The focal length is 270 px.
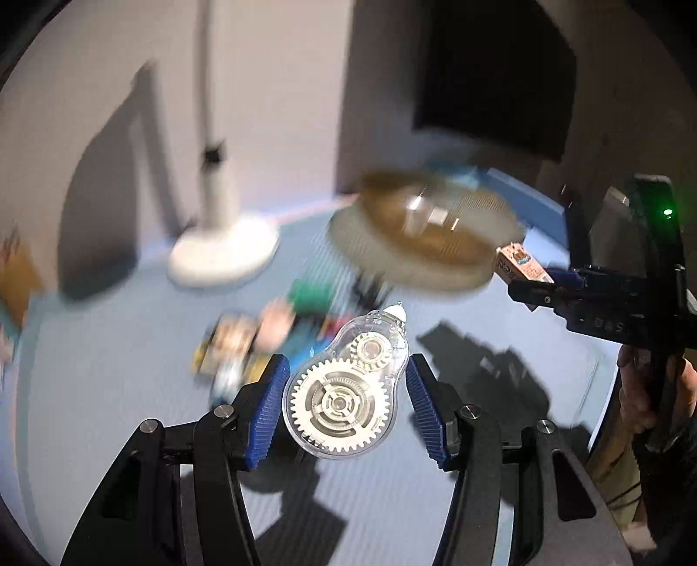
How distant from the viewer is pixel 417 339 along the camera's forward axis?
0.27 metres

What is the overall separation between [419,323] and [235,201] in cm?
29.8

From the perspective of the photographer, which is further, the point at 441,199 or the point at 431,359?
the point at 441,199

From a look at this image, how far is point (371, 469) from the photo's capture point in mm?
172

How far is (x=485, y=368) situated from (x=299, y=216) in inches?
14.17

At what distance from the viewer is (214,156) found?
11.29 inches

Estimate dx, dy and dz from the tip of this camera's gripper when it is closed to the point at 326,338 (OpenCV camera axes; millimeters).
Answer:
(-18, 7, 105)

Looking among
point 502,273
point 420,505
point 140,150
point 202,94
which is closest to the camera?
point 420,505

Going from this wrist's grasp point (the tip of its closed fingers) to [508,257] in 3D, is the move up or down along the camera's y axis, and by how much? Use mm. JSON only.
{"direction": "up", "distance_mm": 62}

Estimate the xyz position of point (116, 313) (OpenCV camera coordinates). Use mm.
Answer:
(-293, 28, 246)

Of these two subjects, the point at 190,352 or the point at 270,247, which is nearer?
the point at 190,352

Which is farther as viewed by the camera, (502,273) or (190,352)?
(190,352)

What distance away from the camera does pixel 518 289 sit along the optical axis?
175 mm

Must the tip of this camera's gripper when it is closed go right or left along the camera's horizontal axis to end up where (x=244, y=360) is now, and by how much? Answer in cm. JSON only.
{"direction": "left", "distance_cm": 8.3}

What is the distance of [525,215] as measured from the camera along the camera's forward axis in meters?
0.56

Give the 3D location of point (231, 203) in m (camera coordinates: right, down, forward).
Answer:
(-0.162, -0.124, 0.340)

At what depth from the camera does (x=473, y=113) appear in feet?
1.36

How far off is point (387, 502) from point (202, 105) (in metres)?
0.45

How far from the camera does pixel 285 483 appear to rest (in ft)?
0.52

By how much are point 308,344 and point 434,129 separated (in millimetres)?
424

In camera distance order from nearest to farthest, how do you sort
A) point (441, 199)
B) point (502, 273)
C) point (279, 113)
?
1. point (502, 273)
2. point (279, 113)
3. point (441, 199)

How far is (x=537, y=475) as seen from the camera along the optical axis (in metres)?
0.05

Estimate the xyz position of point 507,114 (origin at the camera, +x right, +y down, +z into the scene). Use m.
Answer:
(0.393, -0.433, 0.459)

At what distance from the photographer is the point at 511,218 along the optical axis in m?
0.38

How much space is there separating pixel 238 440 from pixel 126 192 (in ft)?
1.39

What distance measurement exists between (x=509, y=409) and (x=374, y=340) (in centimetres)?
18.9

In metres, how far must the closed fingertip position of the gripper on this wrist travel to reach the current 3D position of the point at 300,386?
0.03
